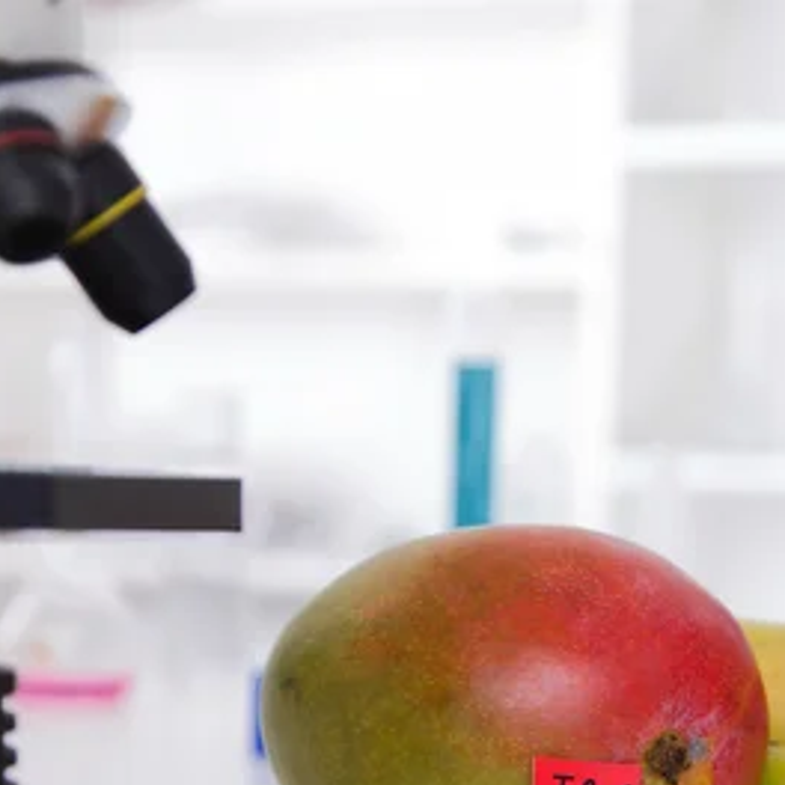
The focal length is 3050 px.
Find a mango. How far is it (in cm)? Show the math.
Location: (509, 694)
Opposite edges: (266, 724), (759, 694)
Apparent size = sqrt((759 - 266)^2 + (724 - 694)^2) = 494 px
Actual size ≈ 11.8 cm
Distance = focal length * actual size / apparent size = 3050 * 11.8 / 494 = 72.9 cm
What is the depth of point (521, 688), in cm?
71.8
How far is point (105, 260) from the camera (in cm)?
69.9
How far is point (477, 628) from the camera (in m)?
0.727
